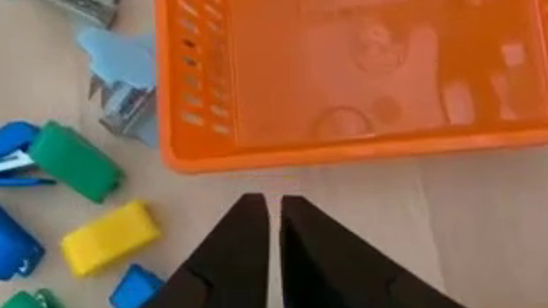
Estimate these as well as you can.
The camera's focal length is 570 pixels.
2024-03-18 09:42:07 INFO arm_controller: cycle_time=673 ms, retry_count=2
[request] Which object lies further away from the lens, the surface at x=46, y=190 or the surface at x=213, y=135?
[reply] surface at x=46, y=190
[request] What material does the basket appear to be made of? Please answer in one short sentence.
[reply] The basket appears to be made of plastic.
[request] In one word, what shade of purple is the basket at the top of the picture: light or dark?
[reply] Orange
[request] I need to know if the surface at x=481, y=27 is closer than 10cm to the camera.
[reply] no
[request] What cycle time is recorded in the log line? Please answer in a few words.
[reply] 673 ms
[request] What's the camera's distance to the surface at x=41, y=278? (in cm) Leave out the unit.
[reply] 24.4
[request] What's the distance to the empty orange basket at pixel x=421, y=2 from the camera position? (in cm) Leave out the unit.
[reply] 23.4
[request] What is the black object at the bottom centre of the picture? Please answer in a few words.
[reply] The gripper's jaws
